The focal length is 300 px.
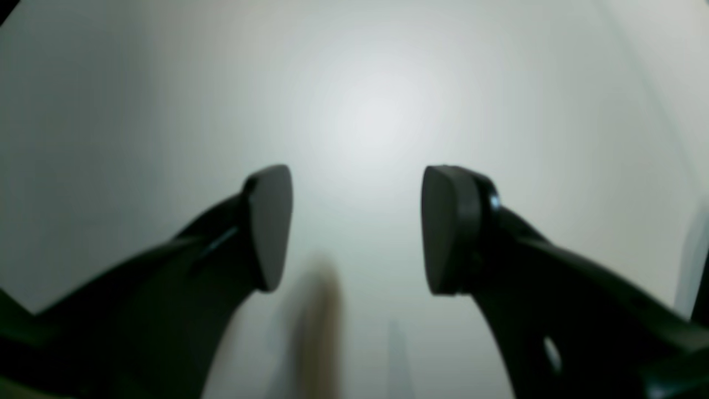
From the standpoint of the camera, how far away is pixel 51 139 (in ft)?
0.56

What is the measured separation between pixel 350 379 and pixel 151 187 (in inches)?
6.51

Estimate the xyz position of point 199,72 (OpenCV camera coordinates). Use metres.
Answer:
(-0.104, -0.084, 0.194)

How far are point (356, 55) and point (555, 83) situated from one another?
6.60 inches

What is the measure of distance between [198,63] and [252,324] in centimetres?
16.8

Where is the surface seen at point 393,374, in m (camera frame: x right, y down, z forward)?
(0.020, 0.106, 0.185)

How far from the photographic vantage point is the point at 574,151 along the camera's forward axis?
0.791 ft

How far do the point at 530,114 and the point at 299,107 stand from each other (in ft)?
0.59

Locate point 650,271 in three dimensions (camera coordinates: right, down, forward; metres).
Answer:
(0.228, 0.054, 0.233)

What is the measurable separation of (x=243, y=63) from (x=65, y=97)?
0.347ft

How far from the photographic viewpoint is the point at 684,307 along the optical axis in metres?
0.23

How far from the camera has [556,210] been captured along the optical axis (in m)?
0.23

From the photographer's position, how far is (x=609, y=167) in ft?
0.81

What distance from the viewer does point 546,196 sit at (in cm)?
22.9

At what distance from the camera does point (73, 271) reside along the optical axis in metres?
0.16

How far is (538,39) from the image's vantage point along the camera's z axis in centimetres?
25.2

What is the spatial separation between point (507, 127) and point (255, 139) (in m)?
0.18

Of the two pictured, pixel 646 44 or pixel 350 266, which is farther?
pixel 646 44

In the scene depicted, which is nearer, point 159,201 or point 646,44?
point 159,201

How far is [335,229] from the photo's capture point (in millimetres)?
194

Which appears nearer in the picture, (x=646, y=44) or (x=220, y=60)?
(x=220, y=60)
